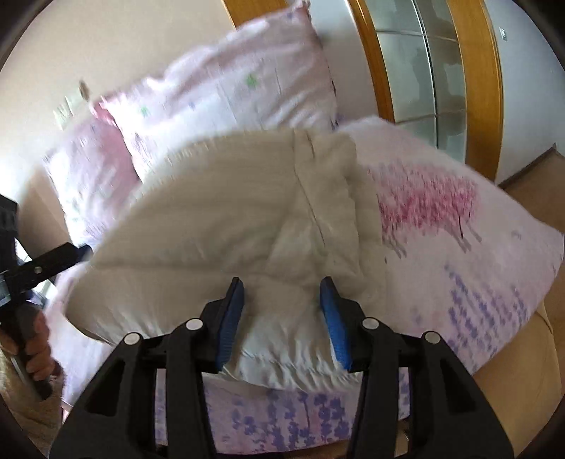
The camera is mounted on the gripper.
The estimated depth of the spot at x=268, y=84 from the camera is 15.2 inches.
The camera is separated from the spot at x=267, y=82 by 15.0 inches.
Of the spot at x=315, y=368 and the spot at x=180, y=117, the camera is closer to the spot at x=315, y=368.
The 3D distance between the spot at x=315, y=368 and the spot at x=267, y=82 comes to 19.4 inches.
As far as I can tell, the spot at x=312, y=401 is 4.8 inches from the camera.
The spot at x=405, y=184 lies at roughly 10.1 inches from the camera.
